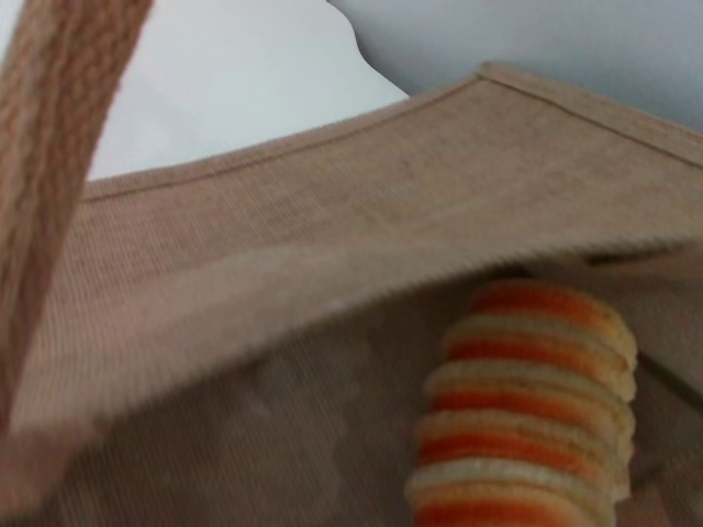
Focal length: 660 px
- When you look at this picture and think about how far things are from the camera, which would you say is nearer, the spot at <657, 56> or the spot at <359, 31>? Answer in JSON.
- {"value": "spot at <657, 56>"}
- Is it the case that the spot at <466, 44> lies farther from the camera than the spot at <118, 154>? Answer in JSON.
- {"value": true}
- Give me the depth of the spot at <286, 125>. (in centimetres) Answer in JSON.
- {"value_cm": 37.1}
